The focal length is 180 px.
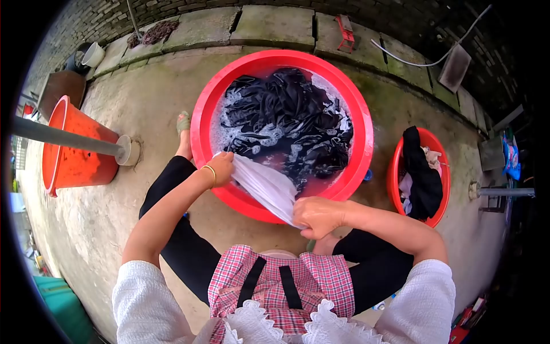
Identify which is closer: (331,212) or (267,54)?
(331,212)

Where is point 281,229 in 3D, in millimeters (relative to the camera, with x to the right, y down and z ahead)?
(11, 269, 788)

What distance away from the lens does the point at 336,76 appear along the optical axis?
682 millimetres

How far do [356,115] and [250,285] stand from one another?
73.3cm

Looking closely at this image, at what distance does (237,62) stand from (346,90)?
490 mm

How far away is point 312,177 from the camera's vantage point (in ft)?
2.289

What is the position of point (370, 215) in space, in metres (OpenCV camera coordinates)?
(0.176, 0.086, 0.302)

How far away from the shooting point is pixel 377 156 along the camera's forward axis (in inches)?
33.03

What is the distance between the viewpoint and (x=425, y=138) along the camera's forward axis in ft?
2.382

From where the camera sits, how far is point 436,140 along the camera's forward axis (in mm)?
705

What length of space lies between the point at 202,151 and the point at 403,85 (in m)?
1.332

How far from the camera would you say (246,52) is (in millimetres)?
858

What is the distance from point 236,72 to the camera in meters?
0.701

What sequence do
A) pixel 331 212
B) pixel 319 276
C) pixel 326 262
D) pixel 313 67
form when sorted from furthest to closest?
pixel 313 67 > pixel 326 262 > pixel 319 276 > pixel 331 212

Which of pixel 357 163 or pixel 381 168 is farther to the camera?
pixel 381 168

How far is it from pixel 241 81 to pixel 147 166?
649 millimetres

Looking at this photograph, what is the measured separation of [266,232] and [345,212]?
0.526m

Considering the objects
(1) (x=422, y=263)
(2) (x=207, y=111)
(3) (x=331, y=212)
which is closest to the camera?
(1) (x=422, y=263)

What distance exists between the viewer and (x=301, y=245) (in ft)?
2.502

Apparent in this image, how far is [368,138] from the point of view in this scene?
0.642m

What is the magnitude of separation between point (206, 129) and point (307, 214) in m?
0.513

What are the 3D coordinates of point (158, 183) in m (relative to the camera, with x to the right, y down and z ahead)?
(-0.357, 0.037, 0.435)

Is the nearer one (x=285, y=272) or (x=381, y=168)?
(x=285, y=272)
